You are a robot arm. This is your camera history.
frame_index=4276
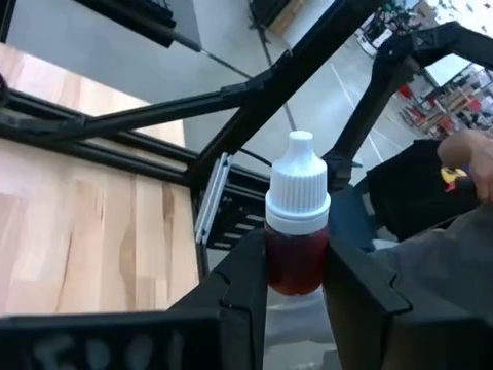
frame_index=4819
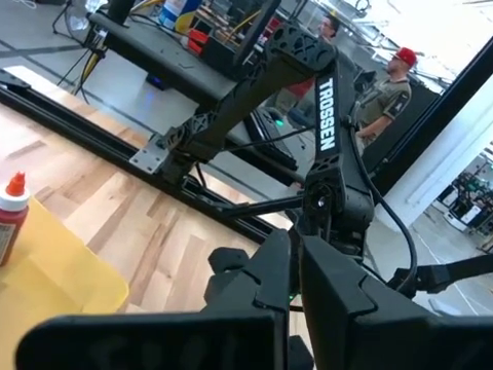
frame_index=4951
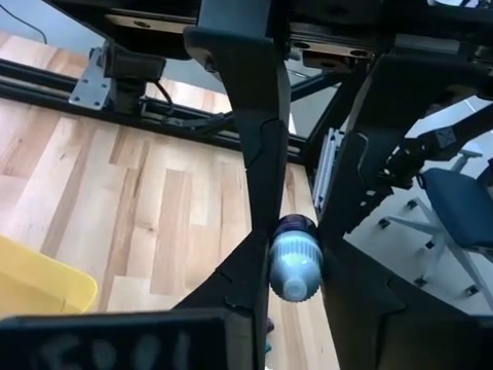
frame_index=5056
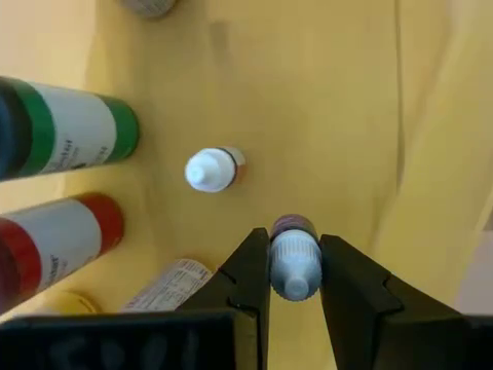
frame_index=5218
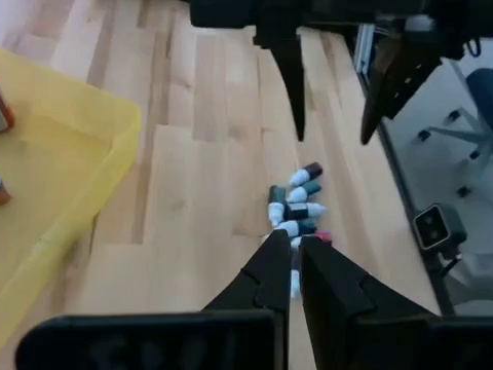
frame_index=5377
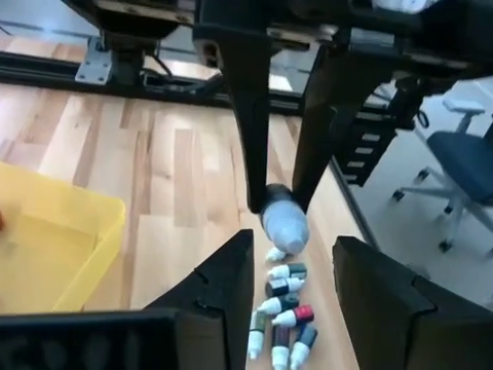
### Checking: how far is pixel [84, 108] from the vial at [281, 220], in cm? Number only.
54

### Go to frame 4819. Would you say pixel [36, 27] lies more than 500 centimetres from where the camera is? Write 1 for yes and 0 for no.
0

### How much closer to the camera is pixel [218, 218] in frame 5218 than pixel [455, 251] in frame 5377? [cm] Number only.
138

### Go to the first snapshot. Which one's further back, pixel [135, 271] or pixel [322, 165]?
pixel [135, 271]

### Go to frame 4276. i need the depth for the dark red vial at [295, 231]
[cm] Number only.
9

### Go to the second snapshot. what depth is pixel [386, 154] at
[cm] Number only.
63

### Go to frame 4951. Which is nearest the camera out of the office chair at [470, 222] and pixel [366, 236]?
office chair at [470, 222]

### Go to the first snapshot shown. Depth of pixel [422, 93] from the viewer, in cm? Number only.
522

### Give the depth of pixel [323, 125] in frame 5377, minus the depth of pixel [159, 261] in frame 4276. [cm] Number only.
-34

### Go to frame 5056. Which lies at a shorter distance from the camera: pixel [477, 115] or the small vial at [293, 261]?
small vial at [293, 261]

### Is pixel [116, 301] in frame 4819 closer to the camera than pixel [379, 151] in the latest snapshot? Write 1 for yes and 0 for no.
1

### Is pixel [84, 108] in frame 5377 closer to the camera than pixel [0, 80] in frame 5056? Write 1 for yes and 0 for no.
0

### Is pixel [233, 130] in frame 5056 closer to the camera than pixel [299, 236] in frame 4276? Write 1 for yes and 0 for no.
0

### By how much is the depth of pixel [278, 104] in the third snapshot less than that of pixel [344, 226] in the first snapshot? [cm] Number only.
164

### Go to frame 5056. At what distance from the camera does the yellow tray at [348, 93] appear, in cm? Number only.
15

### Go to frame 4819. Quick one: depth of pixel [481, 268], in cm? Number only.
70

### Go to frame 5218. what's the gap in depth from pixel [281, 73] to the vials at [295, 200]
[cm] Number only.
16

